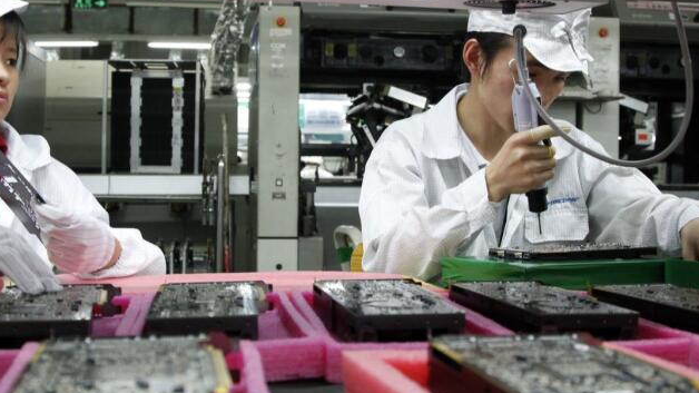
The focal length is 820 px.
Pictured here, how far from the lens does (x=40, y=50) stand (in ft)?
14.4

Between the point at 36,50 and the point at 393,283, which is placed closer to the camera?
the point at 393,283

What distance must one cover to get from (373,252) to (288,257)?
123cm

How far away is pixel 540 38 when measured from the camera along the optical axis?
8.30ft

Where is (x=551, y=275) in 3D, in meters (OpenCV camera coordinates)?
(0.38, 0.15, 1.56)

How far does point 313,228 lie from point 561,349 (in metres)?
3.03

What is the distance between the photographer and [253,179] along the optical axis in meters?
3.85

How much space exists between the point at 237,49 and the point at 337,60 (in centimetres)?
62

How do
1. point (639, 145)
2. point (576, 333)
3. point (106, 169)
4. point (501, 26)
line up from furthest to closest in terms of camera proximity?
1. point (639, 145)
2. point (106, 169)
3. point (501, 26)
4. point (576, 333)

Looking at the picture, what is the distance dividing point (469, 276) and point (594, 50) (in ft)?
8.53

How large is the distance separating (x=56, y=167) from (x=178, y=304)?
1.84m

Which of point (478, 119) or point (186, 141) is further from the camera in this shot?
point (186, 141)

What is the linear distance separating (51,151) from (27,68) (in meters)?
0.40

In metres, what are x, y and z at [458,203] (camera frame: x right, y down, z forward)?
(0.30, 0.02, 2.30)

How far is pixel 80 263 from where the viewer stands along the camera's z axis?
2122mm

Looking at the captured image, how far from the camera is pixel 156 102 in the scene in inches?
148

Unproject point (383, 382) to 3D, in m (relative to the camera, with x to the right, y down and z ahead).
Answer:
(0.03, 0.18, 0.79)

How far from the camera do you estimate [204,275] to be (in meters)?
1.82

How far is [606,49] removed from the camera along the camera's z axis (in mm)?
3979

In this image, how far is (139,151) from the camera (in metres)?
3.76

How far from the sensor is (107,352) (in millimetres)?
774

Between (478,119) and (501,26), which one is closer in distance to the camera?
(501,26)

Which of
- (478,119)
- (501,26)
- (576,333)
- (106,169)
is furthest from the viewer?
(106,169)
